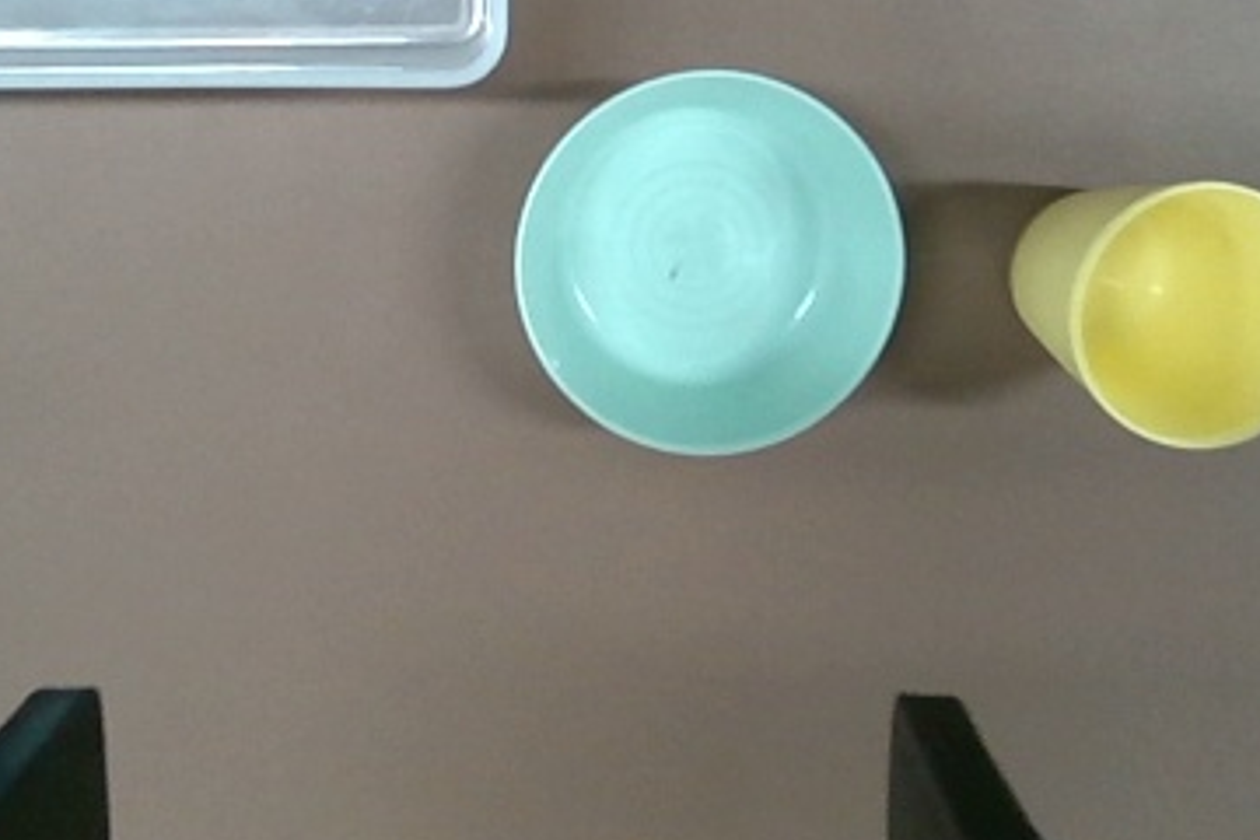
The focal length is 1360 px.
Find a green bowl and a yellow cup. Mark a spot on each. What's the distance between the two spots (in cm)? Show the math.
Green bowl: pixel (715, 232), depth: about 45.6 cm
Yellow cup: pixel (1181, 299), depth: about 44.6 cm
Offset in the image plane: about 15.5 cm
Depth offset = 45.6 - 44.6 = 1.0 cm
Straight-line distance = sqrt(offset in the image plane^2 + depth offset^2) = sqrt(15.5^2 + 1.0^2) = 15.5 cm
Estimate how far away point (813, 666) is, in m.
0.481
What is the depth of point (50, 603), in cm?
46.8
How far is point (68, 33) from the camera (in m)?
0.441
